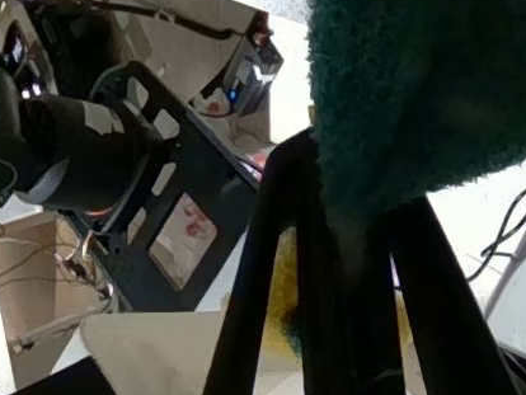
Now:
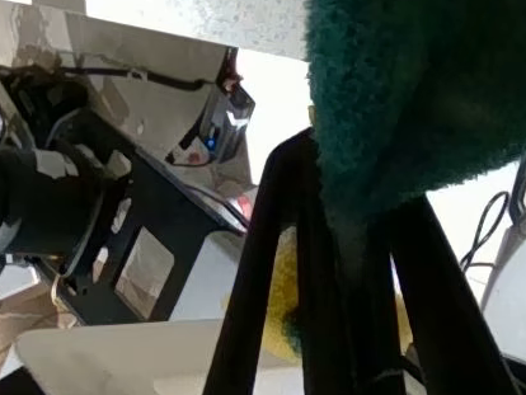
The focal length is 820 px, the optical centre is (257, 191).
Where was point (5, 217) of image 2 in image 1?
[47, 170]
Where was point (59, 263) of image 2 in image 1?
[93, 220]
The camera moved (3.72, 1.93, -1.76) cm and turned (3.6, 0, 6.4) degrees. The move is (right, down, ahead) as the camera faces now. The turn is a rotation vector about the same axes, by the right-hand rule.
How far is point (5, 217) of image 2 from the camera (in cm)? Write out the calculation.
Match in image 1: (47, 170)
Lens distortion: small
Without the rotation = (47, 170) rotated by (-3.6, 0, -6.4) degrees = (49, 245)
Disparity in x = 49 − 5 = 44 px
Pixels from centre = 49 − 257 = -208 px
Depth = (focal length × move right − pixels from centre × move ahead) / disparity = (820 × 3.72 − (-208) × (-1.76)) / 44 = (3050.4 − 366.08) / 44 = 2684.32 / 44 = 61.0 cm
